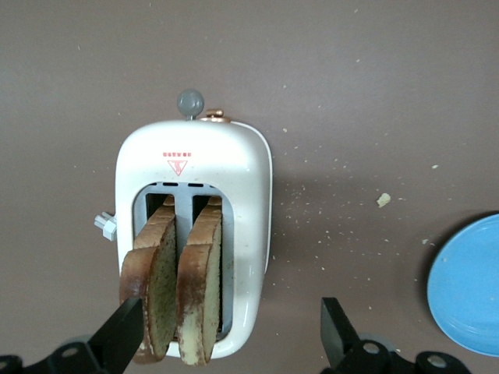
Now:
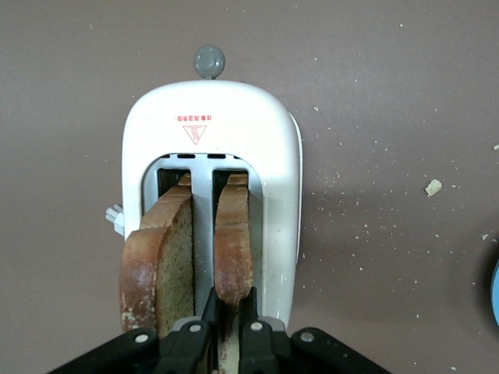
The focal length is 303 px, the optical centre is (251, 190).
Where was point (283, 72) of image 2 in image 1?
[256, 96]
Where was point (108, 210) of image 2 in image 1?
[97, 218]
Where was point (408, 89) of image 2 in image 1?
[364, 115]
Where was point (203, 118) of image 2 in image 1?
[184, 154]
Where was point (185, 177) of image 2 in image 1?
[169, 197]
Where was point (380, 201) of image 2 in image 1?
[339, 211]
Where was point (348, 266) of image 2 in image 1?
[312, 266]
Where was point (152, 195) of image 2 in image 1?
[141, 215]
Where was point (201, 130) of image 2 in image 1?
[183, 164]
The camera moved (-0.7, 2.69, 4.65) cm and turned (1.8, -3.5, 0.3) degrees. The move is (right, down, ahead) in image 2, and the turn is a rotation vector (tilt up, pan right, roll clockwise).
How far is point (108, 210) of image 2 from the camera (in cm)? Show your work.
Same point in image 1: (97, 218)
Lens distortion: small
Corrected for the turn = (97, 218) rotated by (-1.8, 3.5, -0.3) degrees = (119, 227)
Shift in y = 227 - 210 = 17 px
Pixels from centre = 227 - 190 = 37 px
Depth = (focal length * move down - pixels from centre * move ahead) / shift = (303 * 2.69 - 37 * 4.65) / 17 = (815.07 - 172.05) / 17 = 643.02 / 17 = 37.8 cm
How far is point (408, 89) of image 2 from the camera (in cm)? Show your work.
Same point in image 1: (364, 115)
Lens distortion: small
Corrected for the turn = (364, 115) rotated by (-1.8, 3.5, -0.3) degrees = (384, 123)
Shift in y = 123 - 89 = 34 px
Pixels from centre = 123 - 190 = -67 px
Depth = (focal length * move down - pixels from centre * move ahead) / shift = (303 * 2.69 - (-67) * 4.65) / 34 = (815.07 - (-311.55)) / 34 = 1126.62 / 34 = 33.1 cm
